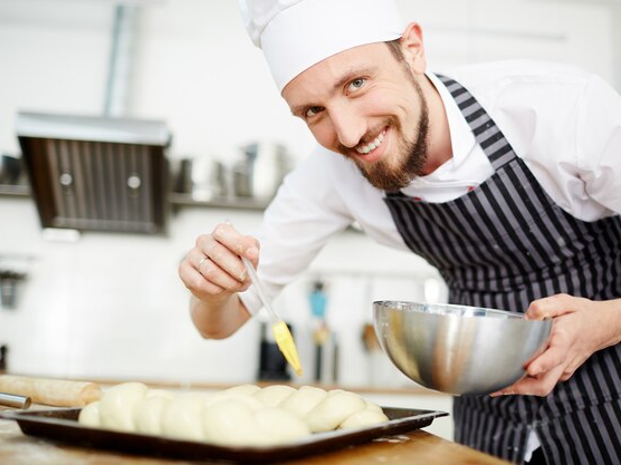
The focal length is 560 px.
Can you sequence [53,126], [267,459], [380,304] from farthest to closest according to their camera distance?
[53,126] → [380,304] → [267,459]

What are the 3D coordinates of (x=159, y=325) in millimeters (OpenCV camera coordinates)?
(-813, 498, 3000)

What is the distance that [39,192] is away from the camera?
110 inches

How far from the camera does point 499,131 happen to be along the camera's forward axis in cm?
120

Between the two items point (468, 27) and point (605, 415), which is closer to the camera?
point (605, 415)

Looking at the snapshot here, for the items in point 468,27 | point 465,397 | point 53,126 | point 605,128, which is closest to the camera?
point 605,128

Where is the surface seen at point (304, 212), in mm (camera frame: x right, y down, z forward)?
(-16, -53, 1482)

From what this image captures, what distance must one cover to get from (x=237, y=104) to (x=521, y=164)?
2296mm

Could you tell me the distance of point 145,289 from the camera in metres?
3.02

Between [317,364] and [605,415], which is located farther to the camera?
[317,364]

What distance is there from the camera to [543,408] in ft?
3.91

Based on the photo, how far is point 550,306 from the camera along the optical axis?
87 centimetres

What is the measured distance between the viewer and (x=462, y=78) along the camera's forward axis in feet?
4.21

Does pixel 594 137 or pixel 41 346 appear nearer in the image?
pixel 594 137

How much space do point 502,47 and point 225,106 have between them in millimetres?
1725

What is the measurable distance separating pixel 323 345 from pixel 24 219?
5.71 ft

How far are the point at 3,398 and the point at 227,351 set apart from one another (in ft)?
6.71

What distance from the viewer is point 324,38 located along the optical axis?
111 cm

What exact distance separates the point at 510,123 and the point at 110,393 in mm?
938

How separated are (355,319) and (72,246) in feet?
5.23

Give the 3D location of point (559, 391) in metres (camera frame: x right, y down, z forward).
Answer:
(0.52, 0.33, 1.19)

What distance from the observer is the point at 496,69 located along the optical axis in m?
1.25

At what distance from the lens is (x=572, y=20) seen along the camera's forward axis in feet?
11.5
